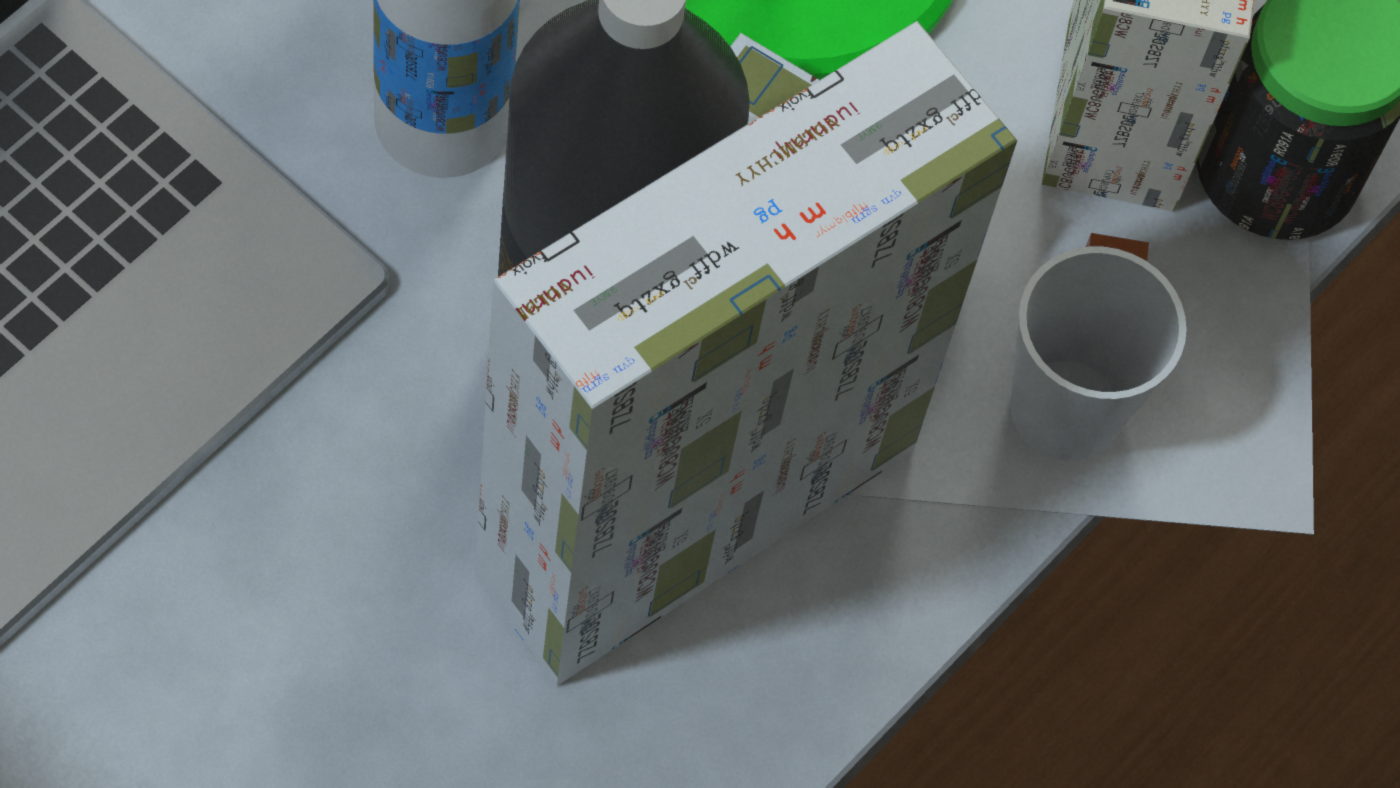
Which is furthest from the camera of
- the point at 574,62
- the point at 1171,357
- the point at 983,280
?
the point at 983,280

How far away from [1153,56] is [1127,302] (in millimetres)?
103

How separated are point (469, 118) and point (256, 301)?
118 millimetres

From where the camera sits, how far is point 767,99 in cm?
149.5

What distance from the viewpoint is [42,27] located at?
155.2 cm

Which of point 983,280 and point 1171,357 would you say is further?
point 983,280

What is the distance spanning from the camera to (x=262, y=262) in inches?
59.62

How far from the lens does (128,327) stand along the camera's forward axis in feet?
4.91

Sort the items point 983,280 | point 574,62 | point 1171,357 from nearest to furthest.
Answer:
point 574,62 → point 1171,357 → point 983,280

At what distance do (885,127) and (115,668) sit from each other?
0.41m

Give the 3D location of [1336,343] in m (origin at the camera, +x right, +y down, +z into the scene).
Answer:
(0.419, -0.033, 2.359)

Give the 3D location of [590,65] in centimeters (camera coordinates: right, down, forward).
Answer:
(-3.9, -11.6, 126.3)

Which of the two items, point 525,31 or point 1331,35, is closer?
point 1331,35

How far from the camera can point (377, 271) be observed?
1.52 meters

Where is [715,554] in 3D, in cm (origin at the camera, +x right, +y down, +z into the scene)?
(0.6, 6.5, 144.9)

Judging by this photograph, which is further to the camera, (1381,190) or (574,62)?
(1381,190)

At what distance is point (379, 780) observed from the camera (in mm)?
1436

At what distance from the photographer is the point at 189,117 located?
5.053 ft

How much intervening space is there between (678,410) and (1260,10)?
37.8cm

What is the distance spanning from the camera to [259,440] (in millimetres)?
1494

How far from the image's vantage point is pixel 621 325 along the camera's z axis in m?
1.22

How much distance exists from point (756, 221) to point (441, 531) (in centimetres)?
29.7

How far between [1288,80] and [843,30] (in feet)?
0.69
